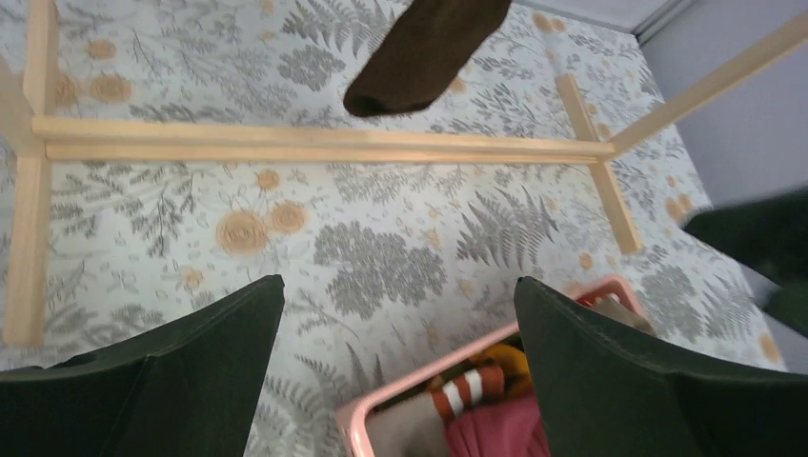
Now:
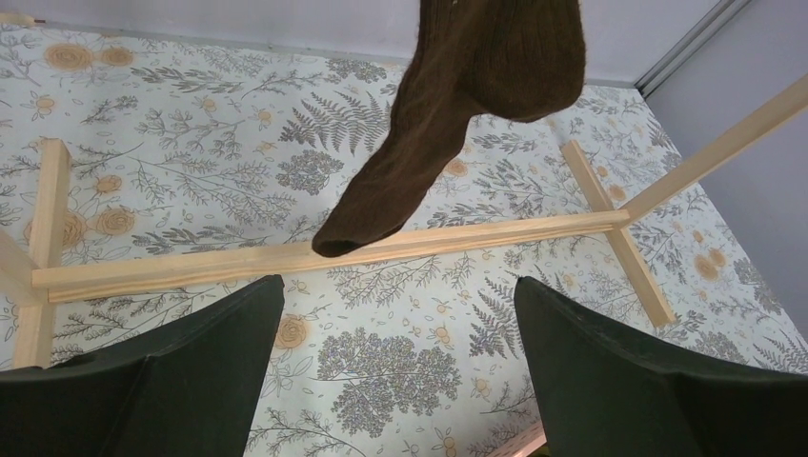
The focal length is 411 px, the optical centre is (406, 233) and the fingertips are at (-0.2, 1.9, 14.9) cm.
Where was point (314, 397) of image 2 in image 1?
[310, 278]
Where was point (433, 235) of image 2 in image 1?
[432, 140]
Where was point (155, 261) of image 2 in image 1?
[158, 126]
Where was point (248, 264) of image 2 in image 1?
[251, 144]
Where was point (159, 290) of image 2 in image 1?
[158, 162]
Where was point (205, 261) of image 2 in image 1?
[209, 133]
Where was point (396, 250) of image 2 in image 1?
[395, 153]
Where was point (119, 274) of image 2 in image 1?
[120, 134]
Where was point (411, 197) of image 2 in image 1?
[444, 71]
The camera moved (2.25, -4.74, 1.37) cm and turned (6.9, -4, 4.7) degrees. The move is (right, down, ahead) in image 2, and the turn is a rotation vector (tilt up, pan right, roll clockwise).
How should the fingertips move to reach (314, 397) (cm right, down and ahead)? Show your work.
Match in image 1: (310, 278)
Lens distortion: small
With the camera's turn undone = (310, 278) rotated by (-6.9, 4, -4.7) degrees = (344, 335)
Parallax in y = 335 - 397 = -62 px
Pixels from centre = 335 - 233 = 102 px
Depth = (focal length * move down - pixels from centre * move ahead) / parallax = (411 * (-4.74) - 102 * 1.37) / (-62) = (-1948.14 - 139.74) / (-62) = -2087.88 / (-62) = 33.7 cm
Right of the camera ≈ -7.5 cm
Down from the camera ≈ 13.6 cm
From the fingertips = (right, down, depth) - fingertips = (-7.5, 13.6, 33.7) - (-0.2, 1.9, 14.9) = (-7.3, 11.7, 18.8) cm
Would closing now pinch that exact spot? no
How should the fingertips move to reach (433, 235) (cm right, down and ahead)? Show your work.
Match in image 1: (432, 140)
Lens distortion: small
With the camera's turn undone = (432, 140) rotated by (-6.9, 4, -4.7) degrees = (455, 187)
Parallax in y = 187 - 235 = -48 px
Pixels from centre = 187 - 233 = -46 px
Depth = (focal length * move down - pixels from centre * move ahead) / parallax = (411 * (-4.74) - (-46) * 1.37) / (-48) = (-1948.14 - (-63.02)) / (-48) = -1885.12 / (-48) = 39.3 cm
Right of the camera = (x - centre x) * depth / focal length = (433 - 406) * 39.3 / 411 = 2.6 cm
Down from the camera = (y - centre y) * depth / focal length = (235 - 233) * 39.3 / 411 = 0.2 cm
From the fingertips = (right, down, depth) - fingertips = (2.6, 0.2, 39.3) - (-0.2, 1.9, 14.9) = (2.8, -1.7, 24.4) cm
Would closing now pinch that exact spot? no
